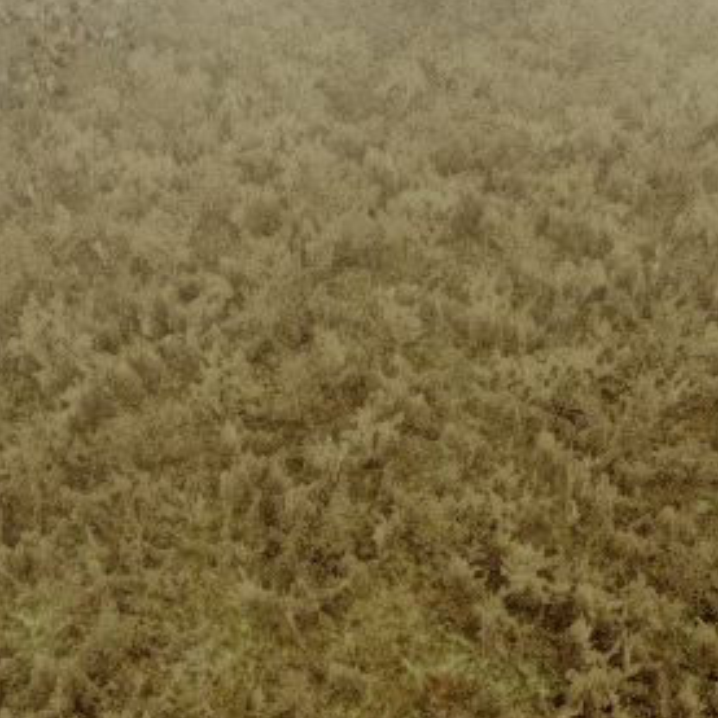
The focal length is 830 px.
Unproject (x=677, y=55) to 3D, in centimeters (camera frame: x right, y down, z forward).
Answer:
(324, -313, 856)

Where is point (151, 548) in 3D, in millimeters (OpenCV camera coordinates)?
(-1247, 1107, 4972)

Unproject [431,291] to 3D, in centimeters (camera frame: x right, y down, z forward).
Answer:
(55, -55, 659)

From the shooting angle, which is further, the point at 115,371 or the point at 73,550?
the point at 115,371

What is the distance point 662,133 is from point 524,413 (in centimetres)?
346

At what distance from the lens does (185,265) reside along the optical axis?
6670mm

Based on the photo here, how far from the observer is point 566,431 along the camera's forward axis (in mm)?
5617

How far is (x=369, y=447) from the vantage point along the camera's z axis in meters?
5.42

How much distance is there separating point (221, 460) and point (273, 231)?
213 centimetres

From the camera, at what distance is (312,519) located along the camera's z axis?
5.24 m

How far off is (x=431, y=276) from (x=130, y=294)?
225 cm

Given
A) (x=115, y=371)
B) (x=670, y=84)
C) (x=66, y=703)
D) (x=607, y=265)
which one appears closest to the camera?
(x=66, y=703)

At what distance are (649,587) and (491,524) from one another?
0.96 meters

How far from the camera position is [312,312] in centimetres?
623

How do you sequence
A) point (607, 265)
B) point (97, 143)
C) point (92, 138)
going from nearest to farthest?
point (607, 265) → point (92, 138) → point (97, 143)

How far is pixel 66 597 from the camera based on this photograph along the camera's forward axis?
4837 millimetres

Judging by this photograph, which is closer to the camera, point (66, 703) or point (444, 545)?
point (66, 703)

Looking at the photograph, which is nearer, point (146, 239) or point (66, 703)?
point (66, 703)

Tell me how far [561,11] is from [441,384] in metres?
4.67

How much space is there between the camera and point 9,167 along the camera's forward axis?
669cm

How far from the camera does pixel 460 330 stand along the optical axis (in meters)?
6.30

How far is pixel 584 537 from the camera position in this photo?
5333mm

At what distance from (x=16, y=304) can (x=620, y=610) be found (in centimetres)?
432
